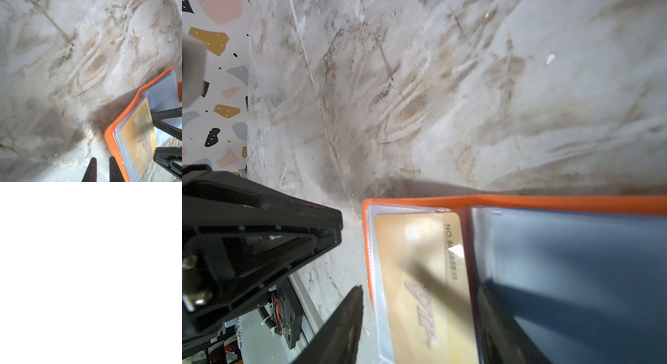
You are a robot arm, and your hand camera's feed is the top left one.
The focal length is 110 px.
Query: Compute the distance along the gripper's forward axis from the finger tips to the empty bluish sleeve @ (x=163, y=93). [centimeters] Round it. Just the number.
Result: 9
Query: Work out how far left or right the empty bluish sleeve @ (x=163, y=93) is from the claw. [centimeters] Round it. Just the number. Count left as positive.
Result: -9
